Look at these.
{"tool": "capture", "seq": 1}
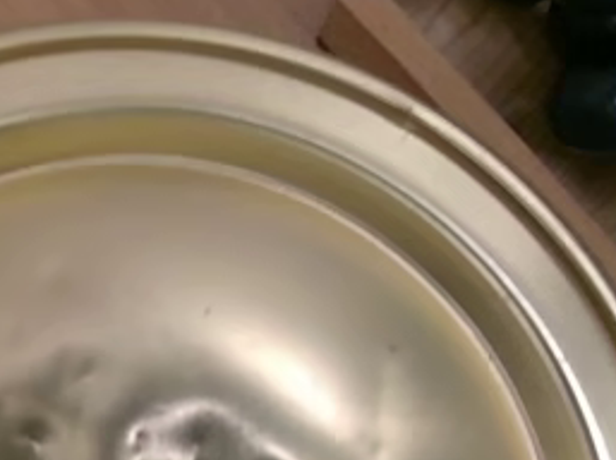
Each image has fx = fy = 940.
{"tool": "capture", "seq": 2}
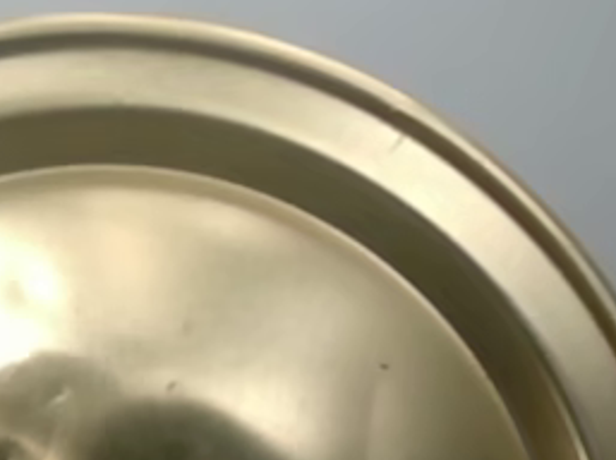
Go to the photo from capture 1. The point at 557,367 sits 0.144 m from the camera.
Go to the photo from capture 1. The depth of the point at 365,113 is 0.145 m.
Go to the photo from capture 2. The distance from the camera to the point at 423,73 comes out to 0.473 m.
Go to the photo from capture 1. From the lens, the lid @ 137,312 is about 0.137 m away.
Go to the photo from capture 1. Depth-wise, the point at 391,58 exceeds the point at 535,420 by 0.056 m.
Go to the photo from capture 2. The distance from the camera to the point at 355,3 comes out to 0.459 m.
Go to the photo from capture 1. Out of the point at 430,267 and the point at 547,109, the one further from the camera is the point at 547,109.
